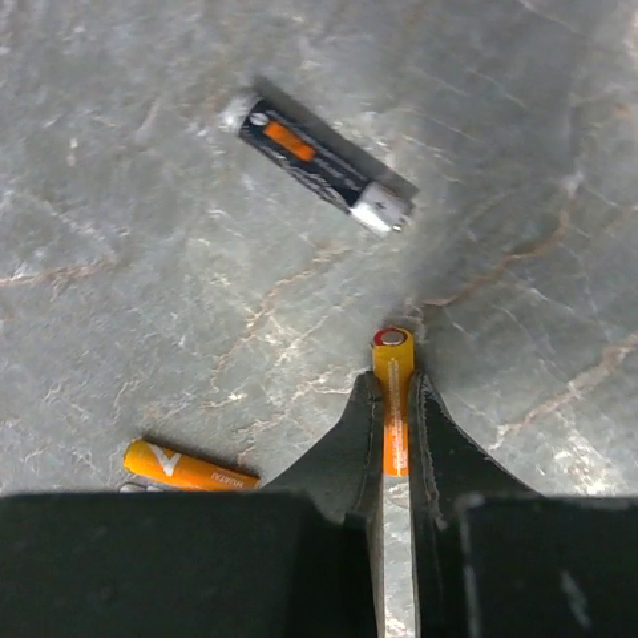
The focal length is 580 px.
The longest measurement of the dark battery at pixel x=253, y=118 is around 43mm.
The picture puts the dark battery at pixel x=253, y=118 at a depth of 116mm.
The Euclidean distance from the orange battery at pixel x=156, y=461 to the dark battery at pixel x=253, y=118 measures 117mm.
In this image, the depth of the orange battery at pixel x=156, y=461 is roughly 181mm.
